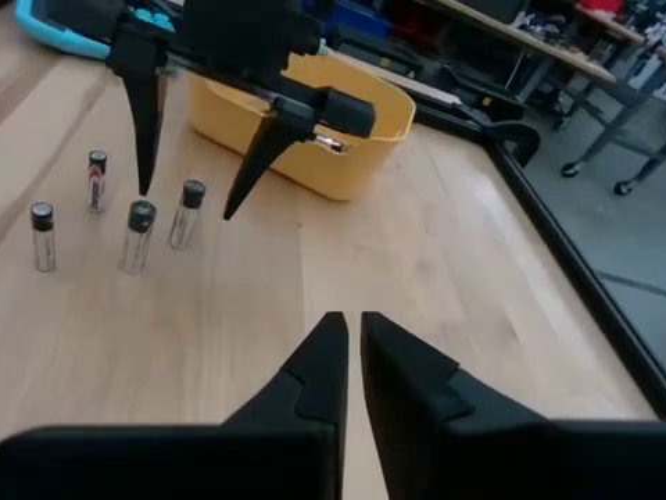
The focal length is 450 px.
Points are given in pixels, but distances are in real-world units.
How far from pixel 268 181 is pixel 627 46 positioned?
354.3cm

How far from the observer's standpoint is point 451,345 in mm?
332

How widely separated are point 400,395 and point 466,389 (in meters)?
0.010

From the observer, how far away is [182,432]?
3.4cm

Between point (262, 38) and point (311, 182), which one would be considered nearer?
point (262, 38)

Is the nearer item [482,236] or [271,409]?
[271,409]

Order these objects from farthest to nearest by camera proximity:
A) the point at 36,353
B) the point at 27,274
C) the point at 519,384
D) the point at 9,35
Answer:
the point at 9,35, the point at 519,384, the point at 27,274, the point at 36,353

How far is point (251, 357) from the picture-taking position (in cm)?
25.6

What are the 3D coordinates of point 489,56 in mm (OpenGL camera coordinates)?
(944, 1175, -2773)

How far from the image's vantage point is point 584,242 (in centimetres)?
246.5

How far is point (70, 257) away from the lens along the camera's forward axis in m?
0.254

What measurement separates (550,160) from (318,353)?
3545 mm

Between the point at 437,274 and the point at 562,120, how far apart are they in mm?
3914

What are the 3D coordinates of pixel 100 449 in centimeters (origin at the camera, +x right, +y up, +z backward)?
(-1.8, -1.5, -3.3)

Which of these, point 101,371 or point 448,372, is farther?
point 101,371

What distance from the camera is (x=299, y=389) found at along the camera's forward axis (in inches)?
2.62

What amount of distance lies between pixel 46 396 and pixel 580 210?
3.050 metres

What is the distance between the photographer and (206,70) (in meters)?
0.243

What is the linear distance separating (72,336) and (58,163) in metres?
0.147

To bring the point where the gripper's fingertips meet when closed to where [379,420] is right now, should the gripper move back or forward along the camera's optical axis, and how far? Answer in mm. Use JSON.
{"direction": "back", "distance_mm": 25}

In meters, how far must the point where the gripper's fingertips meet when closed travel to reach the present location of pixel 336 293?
0.213

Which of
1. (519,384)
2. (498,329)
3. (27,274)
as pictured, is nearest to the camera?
(27,274)

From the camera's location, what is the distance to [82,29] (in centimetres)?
21.3

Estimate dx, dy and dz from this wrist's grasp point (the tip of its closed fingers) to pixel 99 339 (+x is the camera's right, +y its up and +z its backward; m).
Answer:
(-0.126, -0.027, -0.117)

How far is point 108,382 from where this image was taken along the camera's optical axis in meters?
0.213

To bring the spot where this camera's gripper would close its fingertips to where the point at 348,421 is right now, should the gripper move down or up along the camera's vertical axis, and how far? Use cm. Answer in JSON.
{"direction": "down", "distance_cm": 7.7}

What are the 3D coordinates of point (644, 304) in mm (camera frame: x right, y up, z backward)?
(1489, -263, -2213)
